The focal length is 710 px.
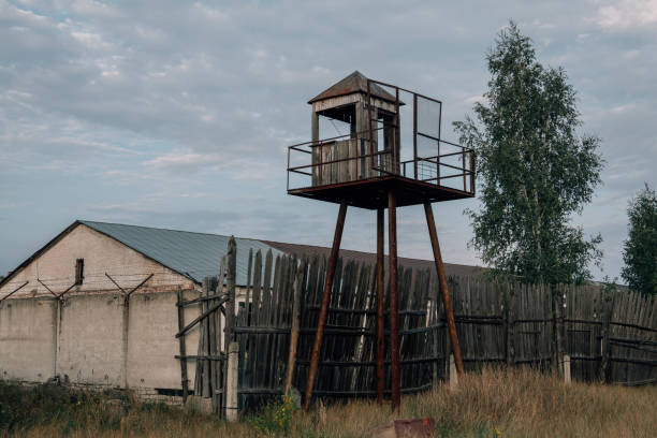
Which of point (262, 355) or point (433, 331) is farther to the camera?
point (433, 331)

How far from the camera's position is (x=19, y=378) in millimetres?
27891

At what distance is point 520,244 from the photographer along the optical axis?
28.0 metres

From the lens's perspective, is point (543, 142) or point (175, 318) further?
point (543, 142)

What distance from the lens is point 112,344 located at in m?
24.5

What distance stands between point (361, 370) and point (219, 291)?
3.31 m

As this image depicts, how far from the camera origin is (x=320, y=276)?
45.3 ft

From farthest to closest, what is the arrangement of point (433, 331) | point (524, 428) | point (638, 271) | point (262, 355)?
point (638, 271)
point (433, 331)
point (262, 355)
point (524, 428)

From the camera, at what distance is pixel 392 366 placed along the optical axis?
13711 millimetres

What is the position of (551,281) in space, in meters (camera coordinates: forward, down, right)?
(27.41, 2.43, 8.62)

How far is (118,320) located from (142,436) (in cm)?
1406

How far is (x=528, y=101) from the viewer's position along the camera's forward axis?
28.5 metres

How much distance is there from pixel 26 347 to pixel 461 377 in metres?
20.5

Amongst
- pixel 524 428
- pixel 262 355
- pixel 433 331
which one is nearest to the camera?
pixel 524 428

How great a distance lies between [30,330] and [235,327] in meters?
18.6

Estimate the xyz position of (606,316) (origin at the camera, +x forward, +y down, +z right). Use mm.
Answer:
(19625, 2692, 7688)

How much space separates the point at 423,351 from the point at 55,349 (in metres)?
16.8

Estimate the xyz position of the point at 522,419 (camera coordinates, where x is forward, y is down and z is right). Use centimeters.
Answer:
(1088, 307, 297)

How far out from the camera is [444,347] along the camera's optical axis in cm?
1588

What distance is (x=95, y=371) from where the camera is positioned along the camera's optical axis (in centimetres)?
2484

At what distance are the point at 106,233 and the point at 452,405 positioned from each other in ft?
60.4

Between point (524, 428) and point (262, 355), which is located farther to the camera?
point (262, 355)

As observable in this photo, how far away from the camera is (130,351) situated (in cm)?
2380
